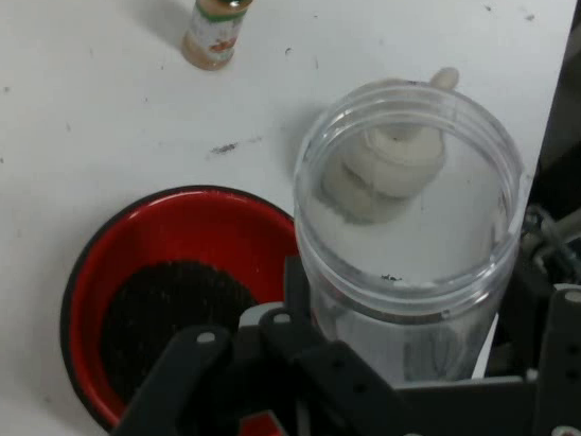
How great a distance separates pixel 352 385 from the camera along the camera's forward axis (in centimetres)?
10.9

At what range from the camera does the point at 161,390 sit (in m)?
0.119

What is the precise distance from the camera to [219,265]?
0.410 m

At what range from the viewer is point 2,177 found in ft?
1.306

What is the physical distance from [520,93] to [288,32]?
0.217 metres

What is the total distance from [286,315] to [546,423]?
63 millimetres

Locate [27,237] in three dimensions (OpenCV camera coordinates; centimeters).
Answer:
(-15.7, 1.1, 39.0)

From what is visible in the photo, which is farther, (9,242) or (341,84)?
(341,84)

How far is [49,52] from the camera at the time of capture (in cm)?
43.8

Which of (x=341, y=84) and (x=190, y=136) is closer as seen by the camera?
(x=190, y=136)

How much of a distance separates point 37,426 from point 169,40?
10.81 inches

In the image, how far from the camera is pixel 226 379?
0.134 m

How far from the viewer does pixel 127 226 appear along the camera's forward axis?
0.355m

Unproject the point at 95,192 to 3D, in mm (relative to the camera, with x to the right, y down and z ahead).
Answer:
(-124, -16, 414)

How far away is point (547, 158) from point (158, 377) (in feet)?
4.358

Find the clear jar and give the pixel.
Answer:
(409, 216)

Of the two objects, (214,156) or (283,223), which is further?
(214,156)

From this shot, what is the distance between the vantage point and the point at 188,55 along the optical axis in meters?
0.469
